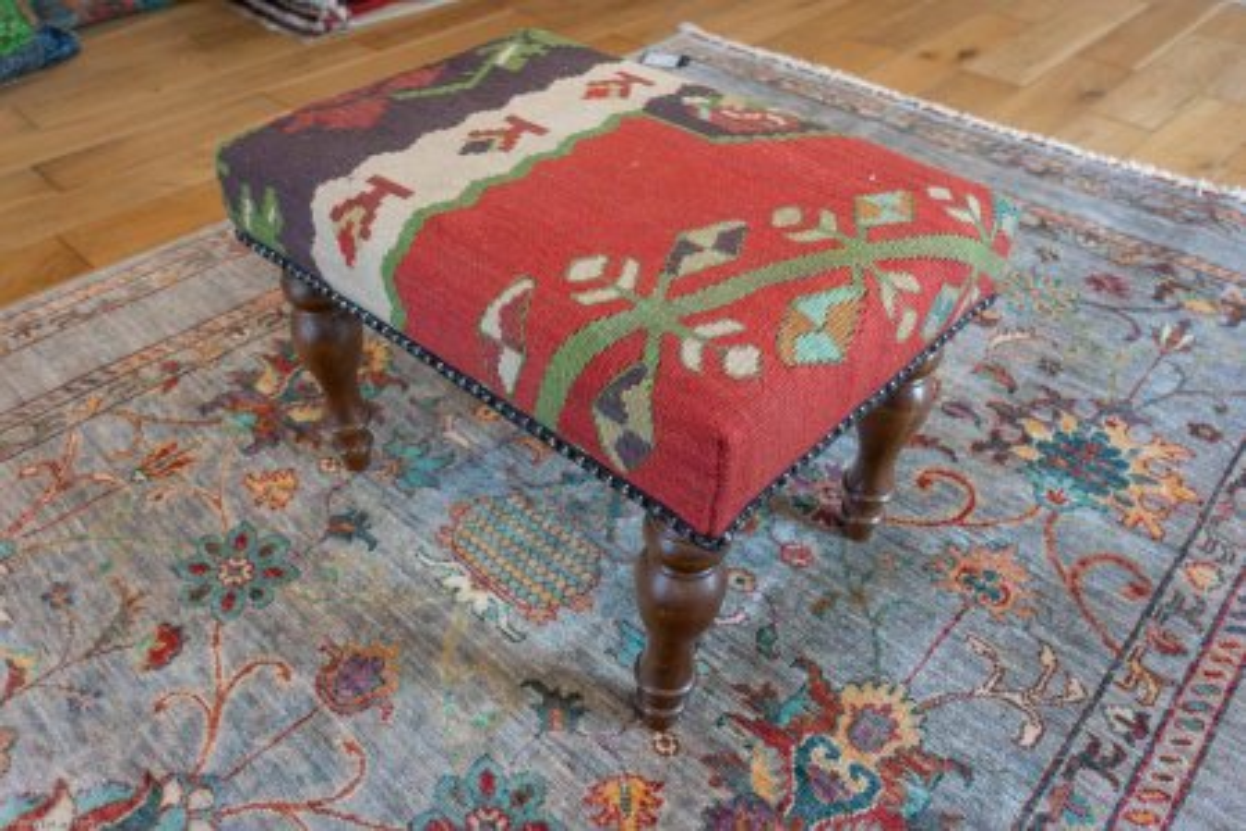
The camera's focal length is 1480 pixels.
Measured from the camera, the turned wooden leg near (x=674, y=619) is 4.1 feet away.
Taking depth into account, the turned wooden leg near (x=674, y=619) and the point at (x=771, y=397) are 0.7 feet apart.
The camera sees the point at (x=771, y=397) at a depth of 3.7 feet.
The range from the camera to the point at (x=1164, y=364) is 6.0 feet.
